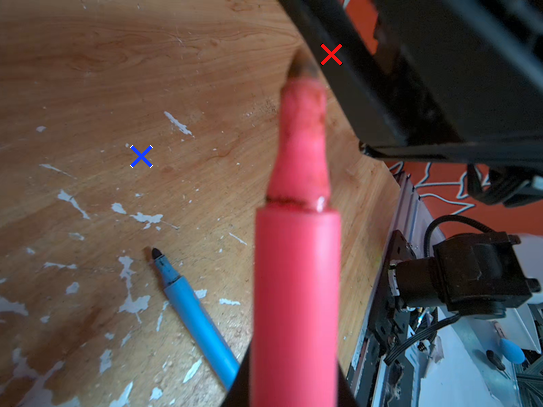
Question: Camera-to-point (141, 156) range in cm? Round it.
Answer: 19 centimetres

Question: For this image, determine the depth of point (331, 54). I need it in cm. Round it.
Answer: 6 centimetres

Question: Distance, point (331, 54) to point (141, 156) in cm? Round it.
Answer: 18 centimetres

